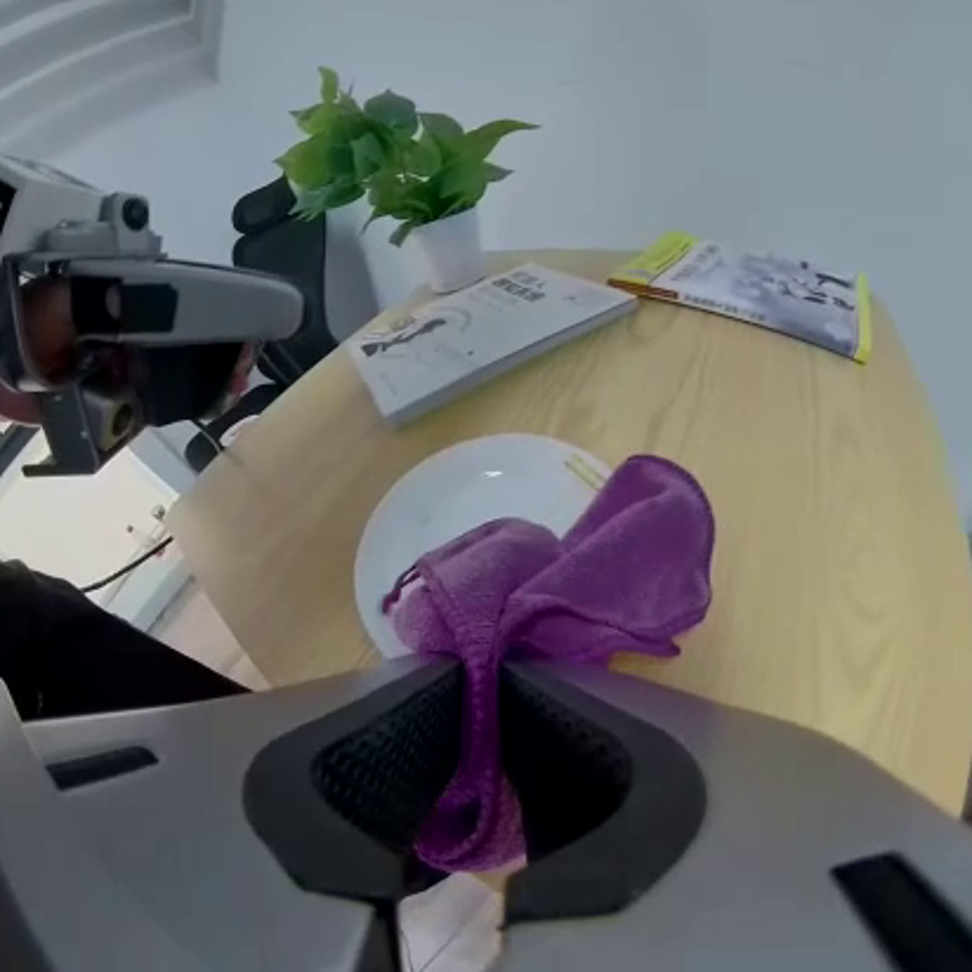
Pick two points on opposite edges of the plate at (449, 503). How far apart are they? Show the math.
True span: about 15.7 cm
Edges: (354, 599), (564, 443)
Span in pixels = sqrt((564 - 354)^2 + (599 - 443)^2) = 262 px
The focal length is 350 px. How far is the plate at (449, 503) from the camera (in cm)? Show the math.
Depth = focal length * true span / span in pixels = 350 * 15.7 / 262 = 21.0 cm
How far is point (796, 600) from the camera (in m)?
0.134
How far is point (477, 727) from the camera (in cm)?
9.5
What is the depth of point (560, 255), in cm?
45.5
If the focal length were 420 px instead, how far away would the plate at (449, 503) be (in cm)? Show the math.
Depth = focal length * true span / span in pixels = 420 * 15.7 / 262 = 25.2 cm
